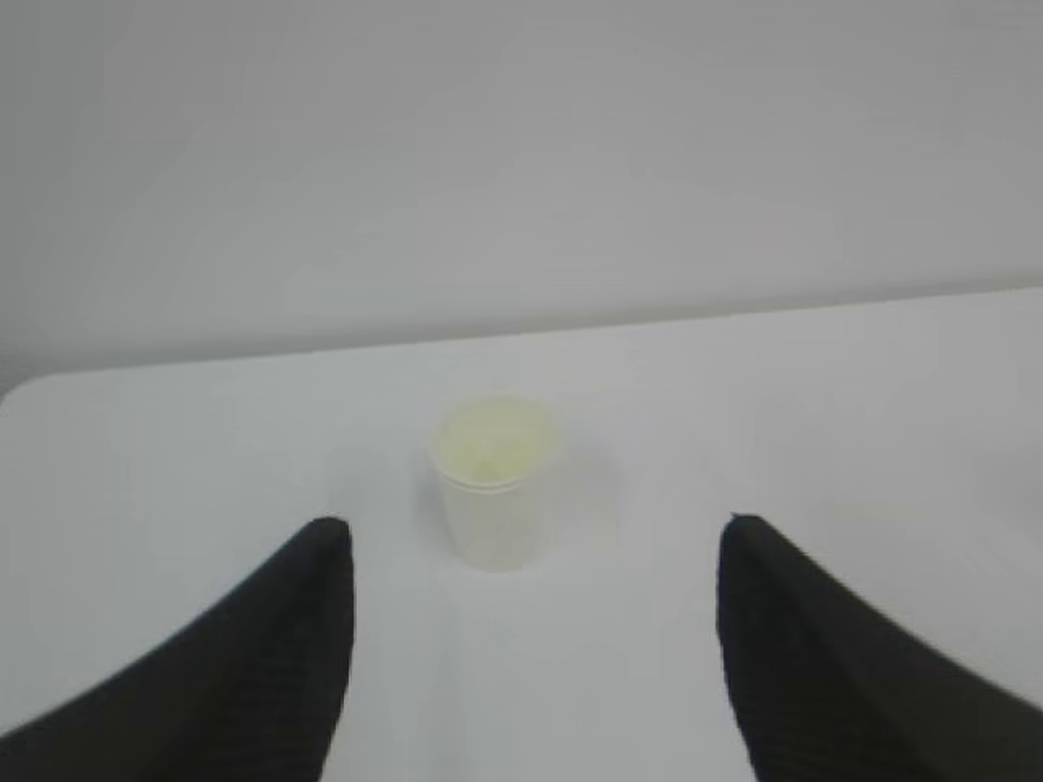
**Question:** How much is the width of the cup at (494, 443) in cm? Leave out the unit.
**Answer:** 5.4

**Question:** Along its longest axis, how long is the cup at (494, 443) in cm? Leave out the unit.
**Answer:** 9.8

